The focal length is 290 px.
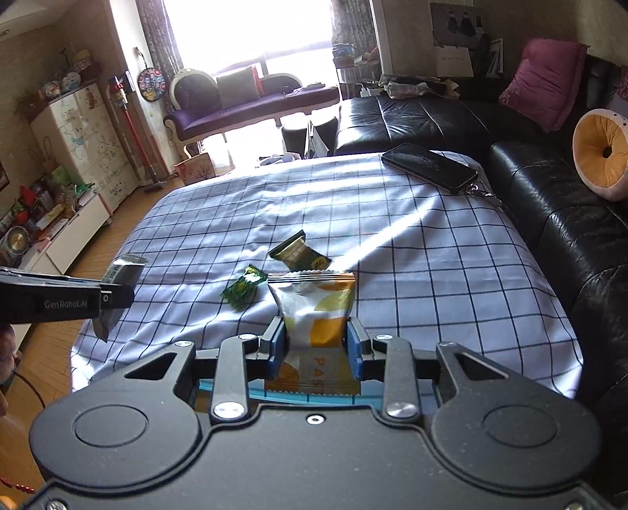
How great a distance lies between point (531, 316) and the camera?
23.9cm

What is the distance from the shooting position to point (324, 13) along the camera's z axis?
2.113 m

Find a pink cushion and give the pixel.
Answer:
[543, 81]

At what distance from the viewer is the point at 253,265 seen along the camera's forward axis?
0.377 meters

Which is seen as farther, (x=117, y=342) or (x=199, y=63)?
(x=199, y=63)

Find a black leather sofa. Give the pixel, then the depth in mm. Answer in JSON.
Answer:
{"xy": [548, 187], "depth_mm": 726}

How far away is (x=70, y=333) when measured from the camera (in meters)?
1.205

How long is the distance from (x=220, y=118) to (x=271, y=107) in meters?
0.471

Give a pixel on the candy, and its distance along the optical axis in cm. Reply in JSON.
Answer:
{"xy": [242, 286], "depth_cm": 33.5}

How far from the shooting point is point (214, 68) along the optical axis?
8.222ft

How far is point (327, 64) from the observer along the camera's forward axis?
2503mm

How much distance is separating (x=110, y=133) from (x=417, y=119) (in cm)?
264.2

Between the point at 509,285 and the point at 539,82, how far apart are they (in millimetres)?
1679

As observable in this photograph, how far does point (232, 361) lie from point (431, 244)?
312 mm

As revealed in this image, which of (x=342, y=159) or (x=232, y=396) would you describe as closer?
(x=232, y=396)

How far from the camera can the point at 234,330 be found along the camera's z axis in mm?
305

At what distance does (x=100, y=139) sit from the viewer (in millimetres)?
1994

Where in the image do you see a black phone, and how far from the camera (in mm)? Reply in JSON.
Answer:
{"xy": [430, 166], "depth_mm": 443}

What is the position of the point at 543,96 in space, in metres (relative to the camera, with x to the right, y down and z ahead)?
(1.260, -0.889, 1.081)

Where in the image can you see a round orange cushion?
(601, 156)

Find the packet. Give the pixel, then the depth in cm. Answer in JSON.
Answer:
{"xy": [300, 253], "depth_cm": 34.2}

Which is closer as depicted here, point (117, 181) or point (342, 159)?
point (342, 159)

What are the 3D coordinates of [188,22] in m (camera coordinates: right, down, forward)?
(-1.315, -2.389, 2.071)
